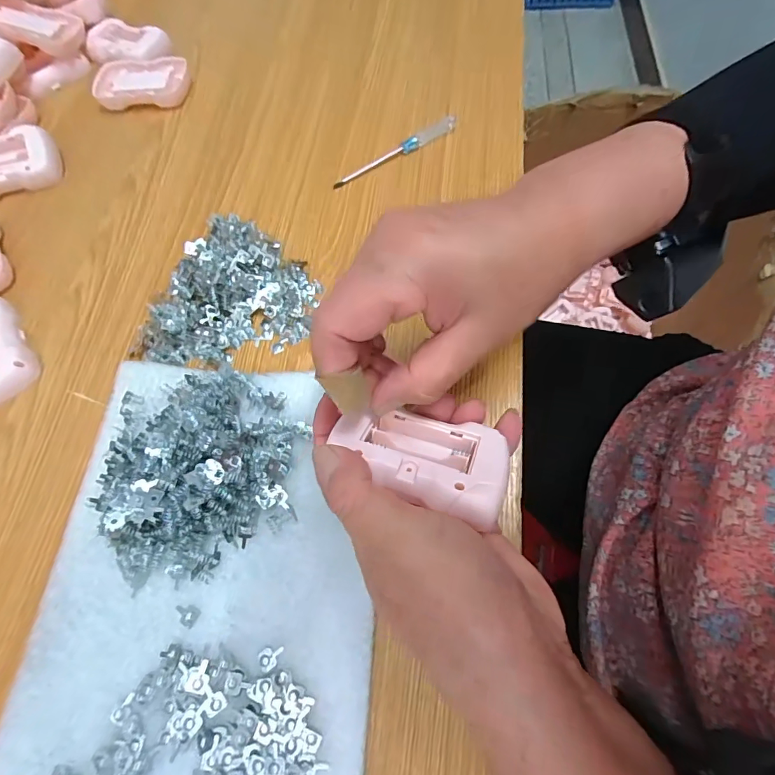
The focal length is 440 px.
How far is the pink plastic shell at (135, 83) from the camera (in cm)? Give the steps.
Opposite edges: (91, 89), (191, 81)
Actual span across the line of sight: about 9.8 cm
Span in pixels = sqrt((191 - 91)^2 + (89 - 81)^2) = 100 px
Distance = focal length * actual span / span in pixels = 440 * 9.8 / 100 = 43.1 cm
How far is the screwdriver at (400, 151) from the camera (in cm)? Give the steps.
Opposite edges: (333, 186), (455, 120)
Actual span across the line of sight: about 12.0 cm
Span in pixels = sqrt((455 - 333)^2 + (186 - 120)^2) = 139 px
Distance = focal length * actual span / span in pixels = 440 * 12.0 / 139 = 38.0 cm
